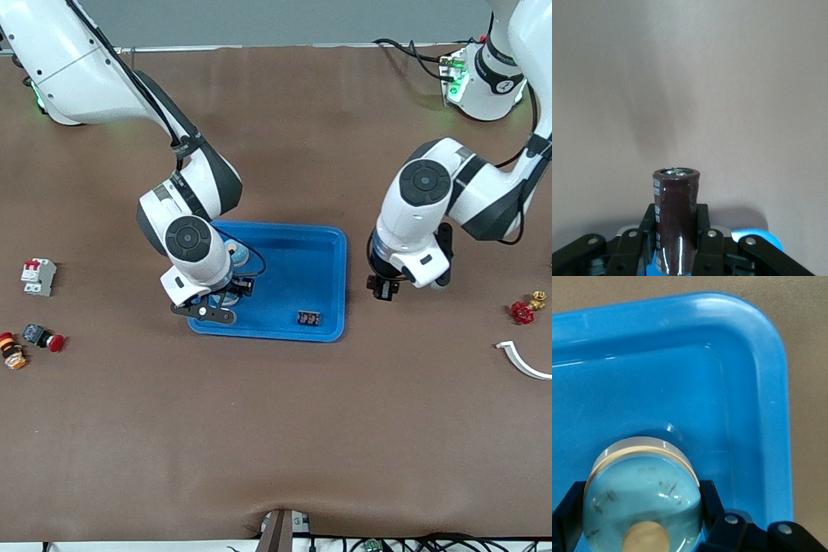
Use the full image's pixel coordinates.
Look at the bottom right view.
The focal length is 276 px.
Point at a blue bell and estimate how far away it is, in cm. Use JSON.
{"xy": [643, 501], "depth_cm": 11.7}
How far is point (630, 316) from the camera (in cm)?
11.7
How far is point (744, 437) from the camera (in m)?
0.145
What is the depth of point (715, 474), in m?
0.165
